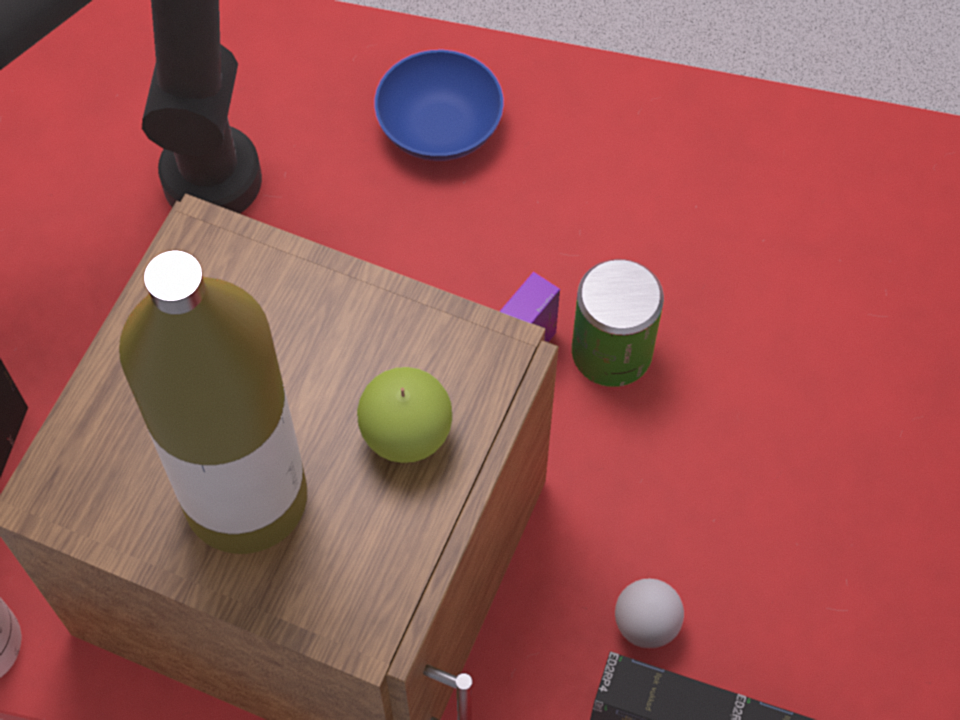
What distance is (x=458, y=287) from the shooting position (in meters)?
1.55

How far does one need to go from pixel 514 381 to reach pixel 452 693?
309mm

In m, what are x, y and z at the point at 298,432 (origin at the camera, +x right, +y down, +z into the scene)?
(-0.130, 0.052, 1.193)

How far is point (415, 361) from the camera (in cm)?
121.9

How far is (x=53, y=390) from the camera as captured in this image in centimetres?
149.7

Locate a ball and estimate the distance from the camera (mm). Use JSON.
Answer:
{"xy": [649, 613], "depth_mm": 1346}

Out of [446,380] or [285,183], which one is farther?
[285,183]

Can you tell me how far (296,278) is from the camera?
1.25 metres

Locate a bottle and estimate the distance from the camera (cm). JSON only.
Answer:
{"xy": [215, 405], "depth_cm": 94.5}

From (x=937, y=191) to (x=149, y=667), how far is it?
853mm

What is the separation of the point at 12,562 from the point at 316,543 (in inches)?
15.56

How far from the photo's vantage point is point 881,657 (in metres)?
1.39

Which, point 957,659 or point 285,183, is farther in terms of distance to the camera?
point 285,183

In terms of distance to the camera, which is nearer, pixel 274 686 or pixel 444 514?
pixel 444 514

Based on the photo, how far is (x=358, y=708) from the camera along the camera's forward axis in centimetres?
119.0

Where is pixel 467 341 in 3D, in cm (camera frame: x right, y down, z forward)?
(-0.9, -1.4, 122.7)

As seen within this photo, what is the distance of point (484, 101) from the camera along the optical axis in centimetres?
162.2

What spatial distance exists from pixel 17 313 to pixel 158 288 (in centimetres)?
69.1

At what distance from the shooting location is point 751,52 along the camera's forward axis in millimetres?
2611
